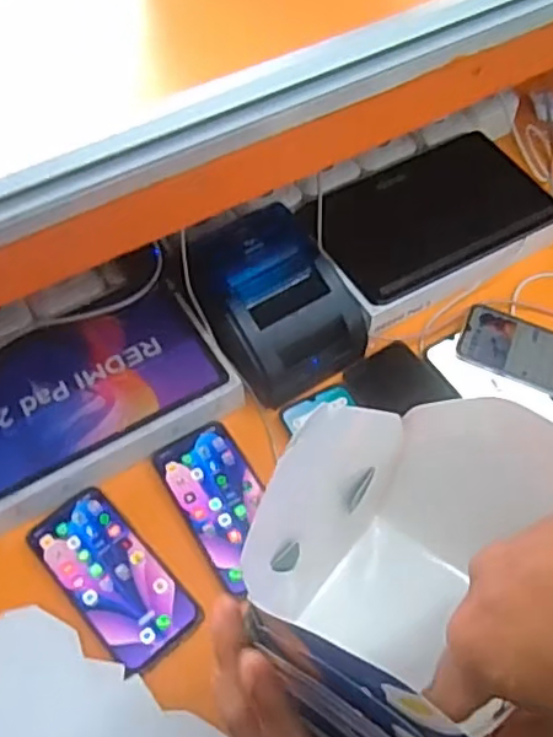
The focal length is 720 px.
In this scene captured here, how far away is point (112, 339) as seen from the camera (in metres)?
0.73

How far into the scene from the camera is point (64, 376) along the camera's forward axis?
2.352 ft

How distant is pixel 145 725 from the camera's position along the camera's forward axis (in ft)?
1.84

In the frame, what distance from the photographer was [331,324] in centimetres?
71.3

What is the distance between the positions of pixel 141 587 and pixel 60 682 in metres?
0.10

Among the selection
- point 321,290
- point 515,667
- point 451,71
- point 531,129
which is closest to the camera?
point 515,667

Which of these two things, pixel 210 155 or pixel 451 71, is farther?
pixel 451 71

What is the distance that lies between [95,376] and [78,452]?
0.273ft

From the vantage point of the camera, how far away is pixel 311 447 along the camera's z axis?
27.0 cm

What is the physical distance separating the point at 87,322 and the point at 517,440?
55.0 cm

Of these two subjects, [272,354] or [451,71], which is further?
[272,354]

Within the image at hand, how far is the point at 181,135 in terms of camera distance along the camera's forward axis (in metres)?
0.51

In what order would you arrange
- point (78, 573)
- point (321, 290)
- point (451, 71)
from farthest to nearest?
point (321, 290)
point (78, 573)
point (451, 71)

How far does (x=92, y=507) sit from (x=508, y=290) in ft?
1.64

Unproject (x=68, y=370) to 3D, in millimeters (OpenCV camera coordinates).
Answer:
(-207, 2, 720)

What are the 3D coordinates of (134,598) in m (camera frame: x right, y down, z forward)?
(-0.123, 0.201, 0.622)

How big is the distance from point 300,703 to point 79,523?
17.64 inches

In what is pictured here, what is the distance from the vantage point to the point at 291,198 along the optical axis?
838 mm

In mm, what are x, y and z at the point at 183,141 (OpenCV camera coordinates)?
(-65, -159, 511)

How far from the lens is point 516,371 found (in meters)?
0.73

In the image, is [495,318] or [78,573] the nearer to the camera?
[78,573]

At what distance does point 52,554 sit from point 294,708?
1.471 ft

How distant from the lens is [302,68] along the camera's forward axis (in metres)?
0.53
